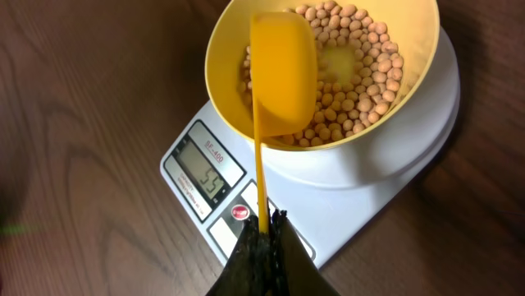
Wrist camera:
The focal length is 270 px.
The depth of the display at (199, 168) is 9 in.
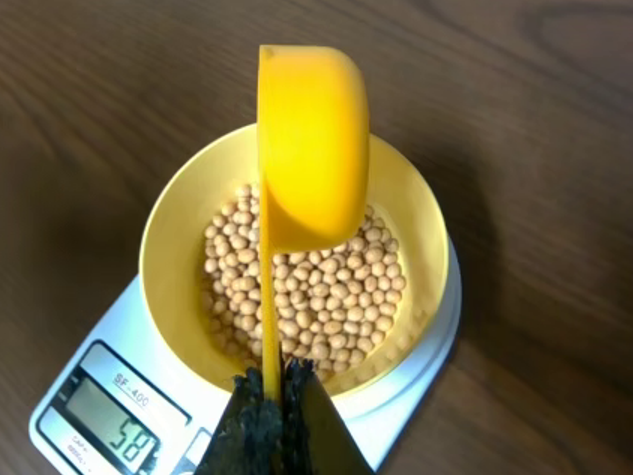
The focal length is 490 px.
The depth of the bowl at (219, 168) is 9 in.
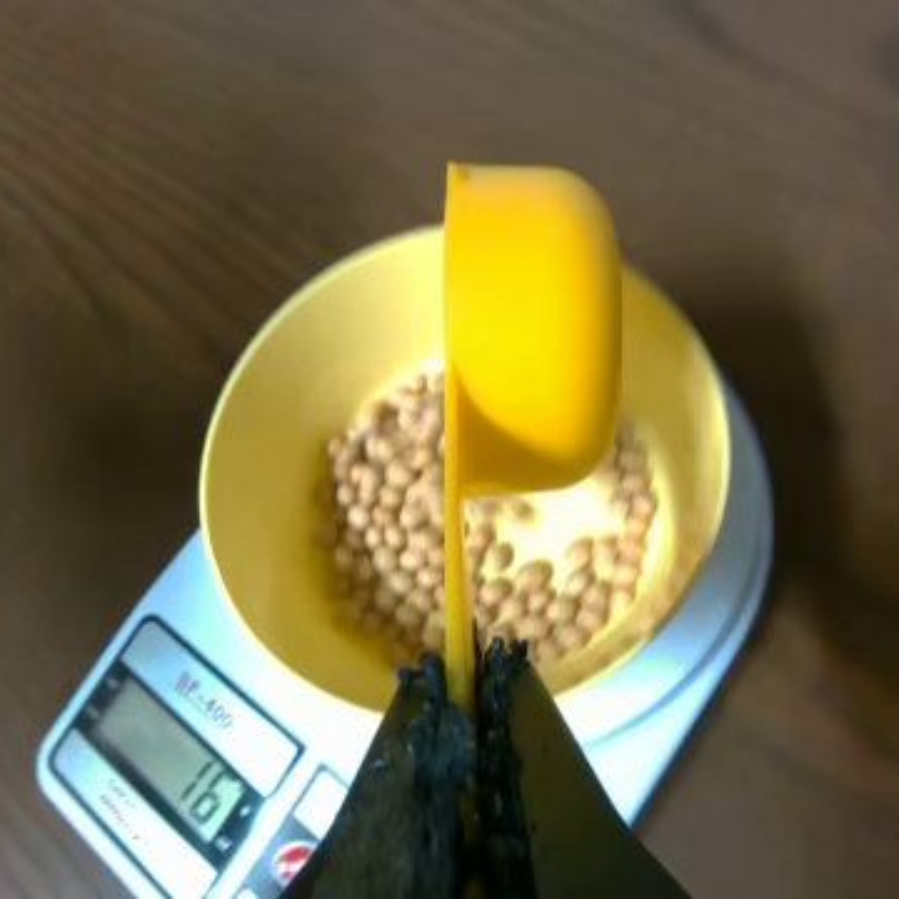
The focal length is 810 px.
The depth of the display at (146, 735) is 9 in.
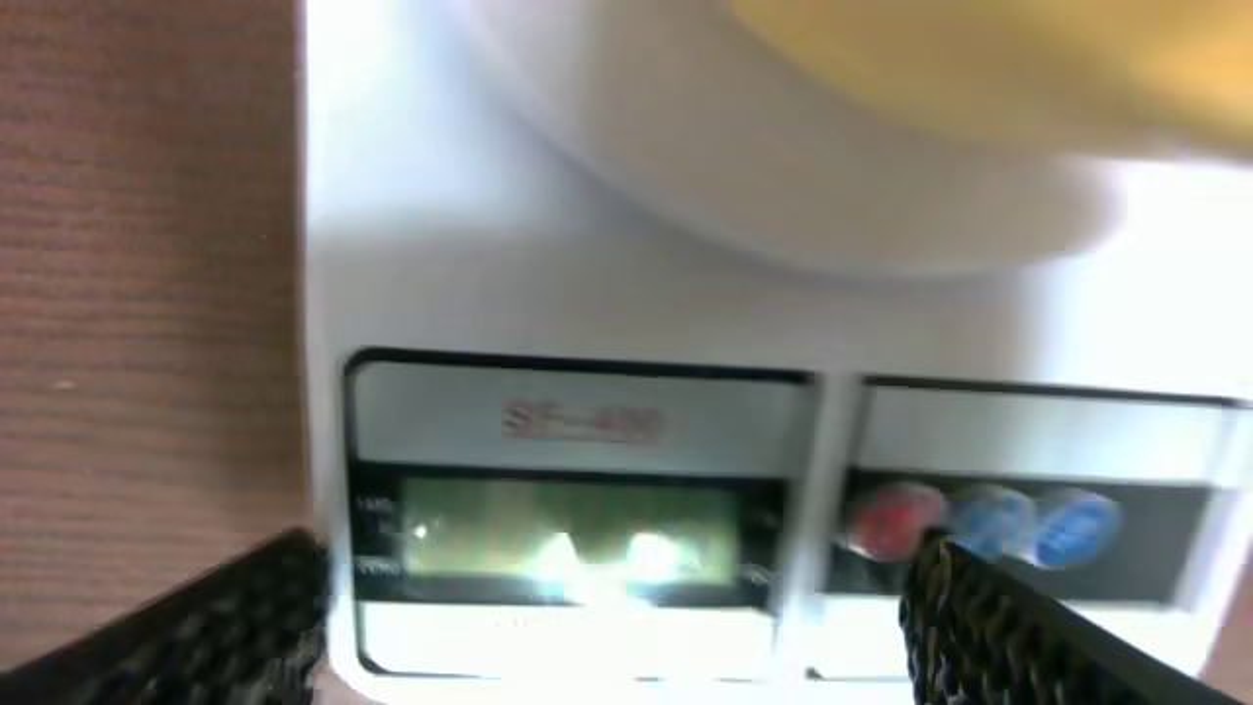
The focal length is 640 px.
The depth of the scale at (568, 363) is 4 in.
